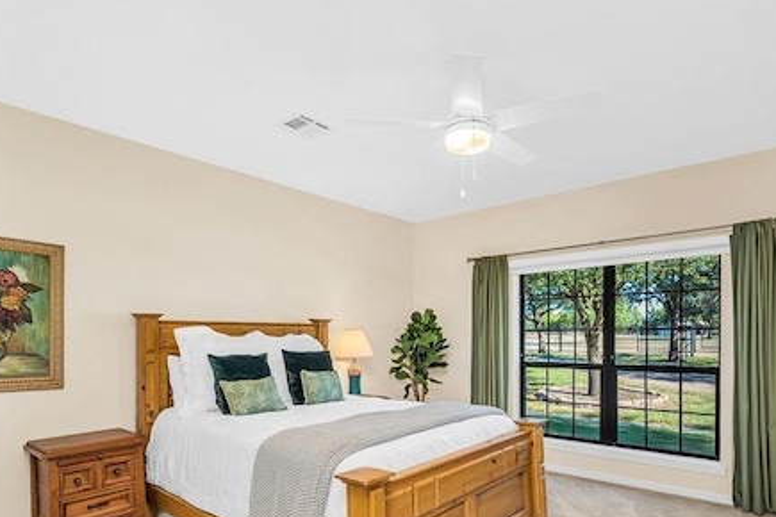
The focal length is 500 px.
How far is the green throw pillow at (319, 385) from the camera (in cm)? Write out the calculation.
Edges: (301, 387), (342, 387)
Physical span ≈ 30.7 cm
Span in pixels = 342 - 301 = 41 px
Depth = focal length · physical span / span in pixels = 500 · 30.7 / 41 = 374.4 cm
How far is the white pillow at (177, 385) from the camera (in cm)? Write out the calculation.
Edges: (173, 355), (180, 409)
Physical span ≈ 39.0 cm
Span in pixels = √((180 - 173)² + (409 - 355)²) = 54 px
Depth = focal length · physical span / span in pixels = 500 · 39.0 / 54 = 361.1 cm
